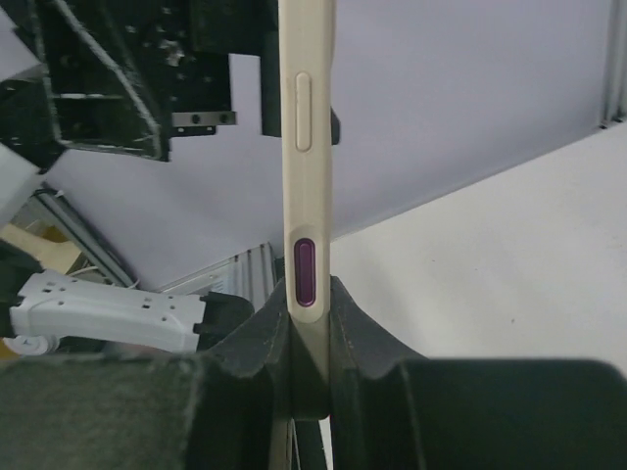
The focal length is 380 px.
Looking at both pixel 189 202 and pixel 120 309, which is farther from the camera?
pixel 189 202

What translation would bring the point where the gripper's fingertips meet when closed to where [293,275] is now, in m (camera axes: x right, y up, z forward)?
(-0.004, 0.008, -0.047)

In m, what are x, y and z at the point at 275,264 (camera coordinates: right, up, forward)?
(-0.078, -0.050, 0.769)

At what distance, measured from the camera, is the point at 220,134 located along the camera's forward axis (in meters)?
0.655

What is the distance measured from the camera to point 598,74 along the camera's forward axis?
703 mm

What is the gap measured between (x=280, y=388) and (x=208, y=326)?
1.305 feet

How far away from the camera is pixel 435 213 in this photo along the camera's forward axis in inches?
26.87

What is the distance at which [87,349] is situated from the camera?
28.47 inches

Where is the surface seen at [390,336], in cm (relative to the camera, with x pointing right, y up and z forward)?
(1.8, -2.2, 8.9)

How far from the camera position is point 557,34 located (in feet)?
2.126

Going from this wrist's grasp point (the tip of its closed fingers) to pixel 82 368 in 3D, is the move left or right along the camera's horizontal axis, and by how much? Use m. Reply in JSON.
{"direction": "left", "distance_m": 0.019}

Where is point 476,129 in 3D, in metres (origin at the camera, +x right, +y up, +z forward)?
(0.310, 0.212, 0.729)

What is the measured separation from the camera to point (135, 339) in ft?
1.455

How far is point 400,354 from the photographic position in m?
0.076

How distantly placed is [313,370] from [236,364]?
43mm

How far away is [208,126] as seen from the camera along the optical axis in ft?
0.807

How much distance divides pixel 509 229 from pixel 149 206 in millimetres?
625

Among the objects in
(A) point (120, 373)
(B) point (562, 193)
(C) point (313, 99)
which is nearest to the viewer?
(A) point (120, 373)

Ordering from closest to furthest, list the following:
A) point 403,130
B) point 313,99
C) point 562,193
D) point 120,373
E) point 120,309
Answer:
1. point 120,373
2. point 313,99
3. point 120,309
4. point 562,193
5. point 403,130

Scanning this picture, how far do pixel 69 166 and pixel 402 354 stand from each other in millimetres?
728

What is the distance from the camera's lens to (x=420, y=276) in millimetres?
586

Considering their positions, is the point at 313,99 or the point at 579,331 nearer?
the point at 313,99

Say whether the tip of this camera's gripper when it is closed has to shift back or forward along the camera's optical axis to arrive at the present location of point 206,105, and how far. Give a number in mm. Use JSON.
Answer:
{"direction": "forward", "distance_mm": 90}

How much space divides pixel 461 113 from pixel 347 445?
743mm

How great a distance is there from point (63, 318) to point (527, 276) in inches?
22.64

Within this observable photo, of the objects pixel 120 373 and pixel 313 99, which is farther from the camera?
pixel 313 99

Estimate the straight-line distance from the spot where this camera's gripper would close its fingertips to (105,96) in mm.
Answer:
126
